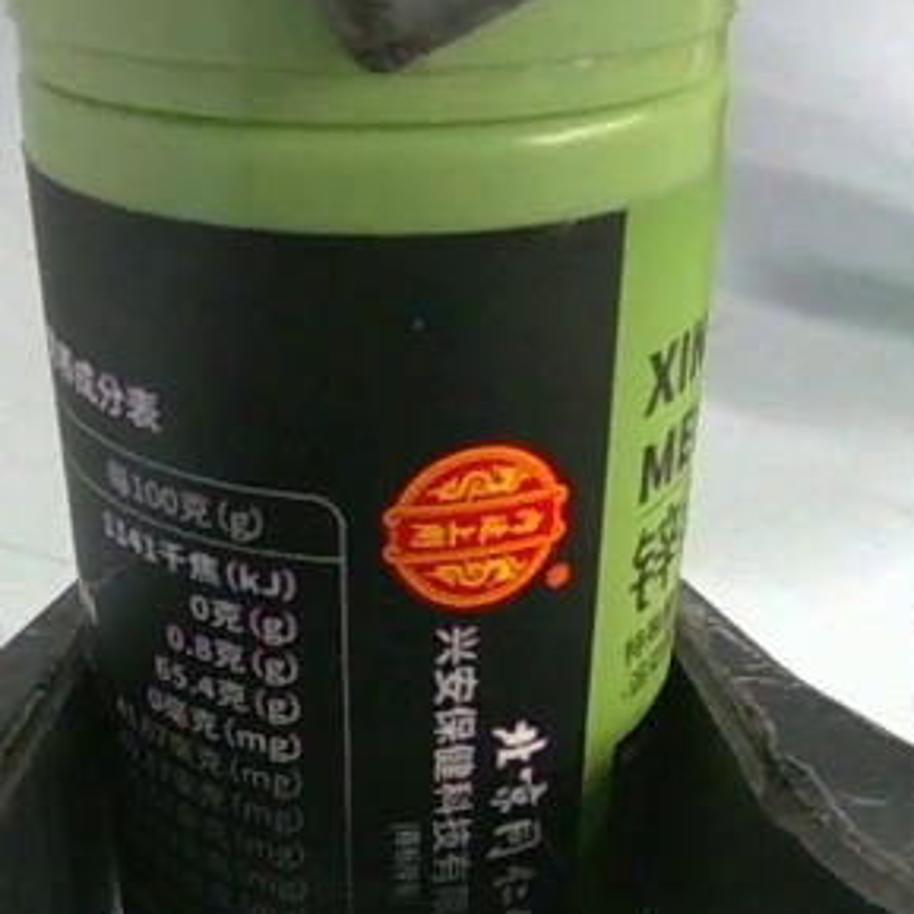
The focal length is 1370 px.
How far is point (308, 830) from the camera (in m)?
0.11
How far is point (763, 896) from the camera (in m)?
0.09
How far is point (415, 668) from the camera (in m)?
0.10
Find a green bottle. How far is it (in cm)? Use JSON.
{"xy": [381, 260], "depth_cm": 8.7}
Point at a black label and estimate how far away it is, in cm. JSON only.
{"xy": [333, 393], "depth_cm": 9.2}
